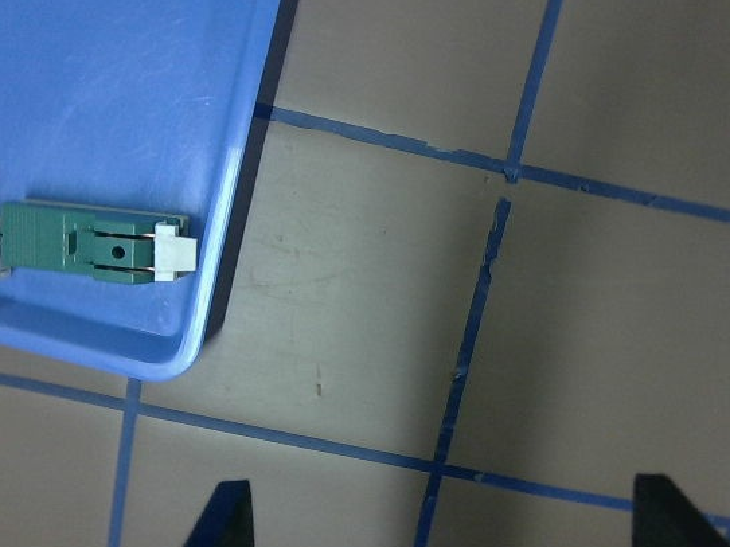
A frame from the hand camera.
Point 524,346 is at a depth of 46.2 centimetres.
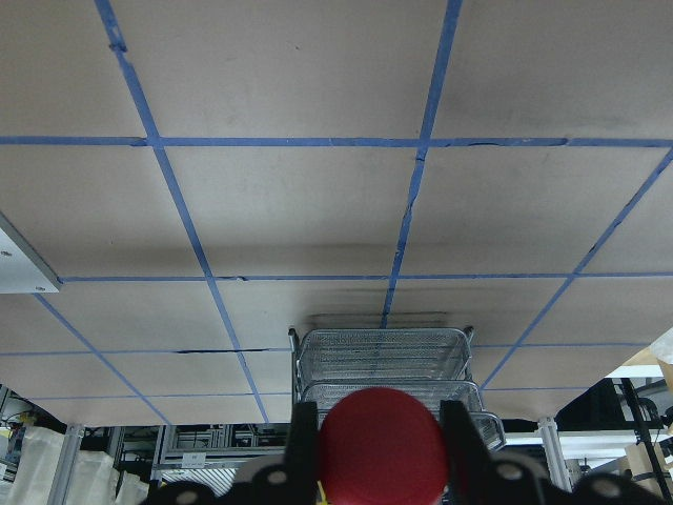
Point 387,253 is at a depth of 58.9 centimetres.
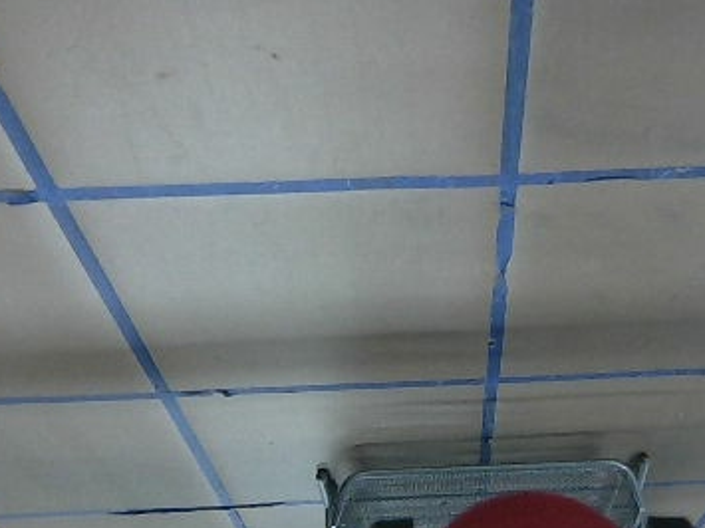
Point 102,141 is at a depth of 46.4 centimetres.
